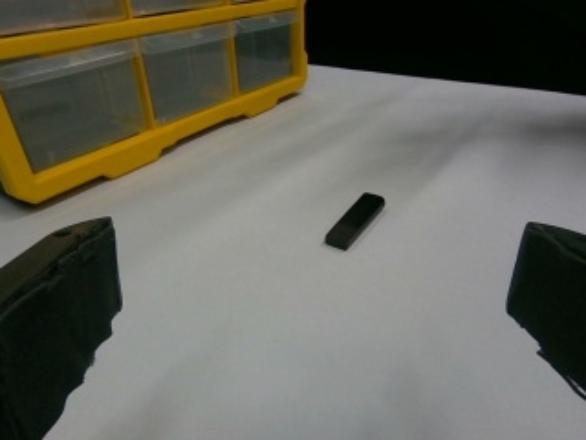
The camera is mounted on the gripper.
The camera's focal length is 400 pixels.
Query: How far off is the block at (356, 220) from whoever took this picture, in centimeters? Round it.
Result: 27 centimeters.
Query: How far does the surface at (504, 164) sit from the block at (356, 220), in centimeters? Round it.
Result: 18 centimeters.
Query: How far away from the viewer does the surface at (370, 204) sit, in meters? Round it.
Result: 0.28 meters.
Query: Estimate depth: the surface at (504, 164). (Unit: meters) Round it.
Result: 0.35 meters.
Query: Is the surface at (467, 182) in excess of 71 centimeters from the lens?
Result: No.
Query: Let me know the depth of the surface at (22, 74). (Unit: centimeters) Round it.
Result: 26 centimeters.
